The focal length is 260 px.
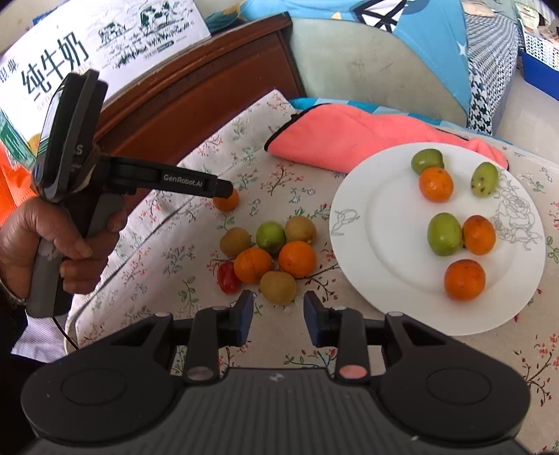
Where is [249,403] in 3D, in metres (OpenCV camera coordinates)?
(-0.005, 0.036, 0.047)

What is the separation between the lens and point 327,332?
9.2 cm

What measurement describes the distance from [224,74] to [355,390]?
17.03 inches

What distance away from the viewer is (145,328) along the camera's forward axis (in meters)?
0.077

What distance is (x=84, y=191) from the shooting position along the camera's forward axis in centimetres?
15.4

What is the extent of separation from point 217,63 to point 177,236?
0.272 metres

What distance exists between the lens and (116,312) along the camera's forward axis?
271mm

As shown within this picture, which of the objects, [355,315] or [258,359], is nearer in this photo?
[355,315]

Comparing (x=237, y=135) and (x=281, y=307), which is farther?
(x=237, y=135)

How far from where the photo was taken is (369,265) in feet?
0.623

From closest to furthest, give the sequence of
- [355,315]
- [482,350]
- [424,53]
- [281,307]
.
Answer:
1. [355,315]
2. [482,350]
3. [281,307]
4. [424,53]

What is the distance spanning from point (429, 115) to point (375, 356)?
35.2cm

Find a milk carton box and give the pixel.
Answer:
(70, 53)

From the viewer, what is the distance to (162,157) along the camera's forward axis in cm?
35.4

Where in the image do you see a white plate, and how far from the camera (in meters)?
(349, 245), 0.204 meters

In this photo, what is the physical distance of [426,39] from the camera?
222 mm

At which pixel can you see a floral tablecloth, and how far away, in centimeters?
(168, 252), 30.1 centimeters

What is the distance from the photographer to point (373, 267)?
188 mm

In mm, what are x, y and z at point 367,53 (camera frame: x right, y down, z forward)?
(141, -280, 309)

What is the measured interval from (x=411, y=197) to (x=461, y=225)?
0.056 metres

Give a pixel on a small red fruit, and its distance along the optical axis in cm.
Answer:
(227, 277), 22.6 cm
